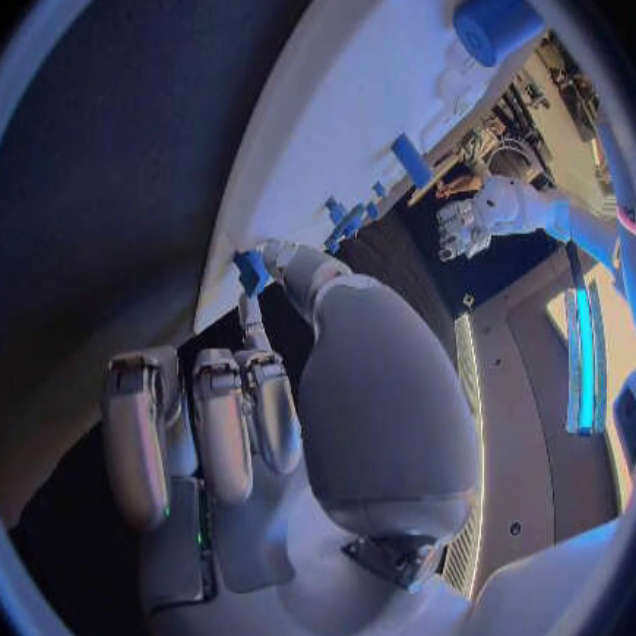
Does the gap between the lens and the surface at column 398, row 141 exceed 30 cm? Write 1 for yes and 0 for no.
0
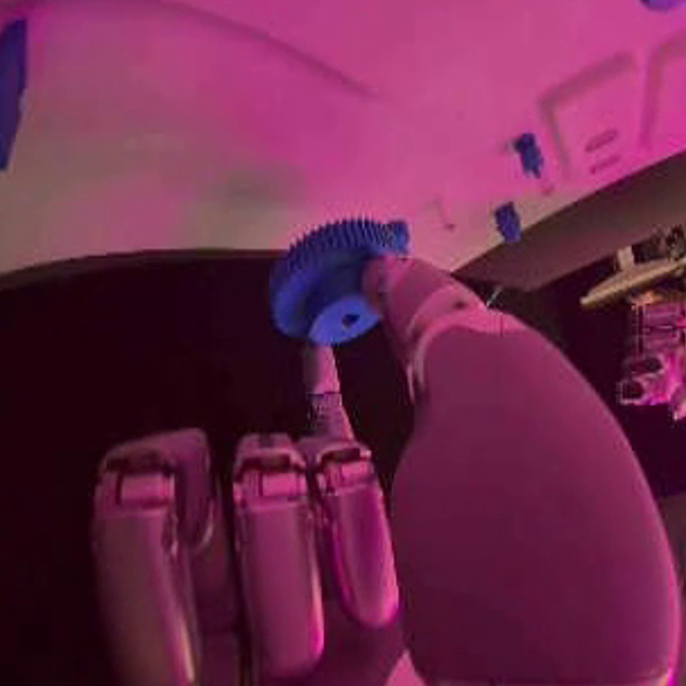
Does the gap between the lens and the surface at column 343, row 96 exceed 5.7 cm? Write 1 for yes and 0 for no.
1
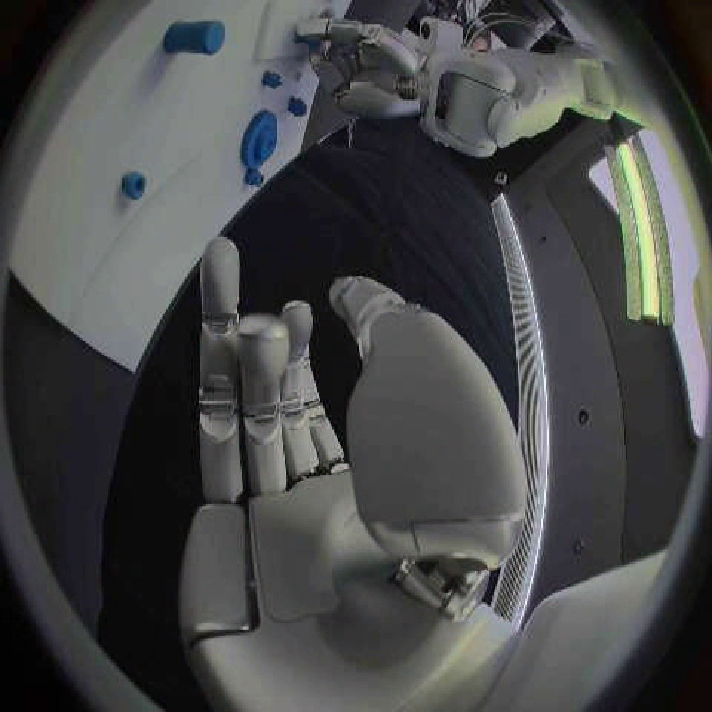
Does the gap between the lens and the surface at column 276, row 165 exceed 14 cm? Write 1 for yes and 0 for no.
1
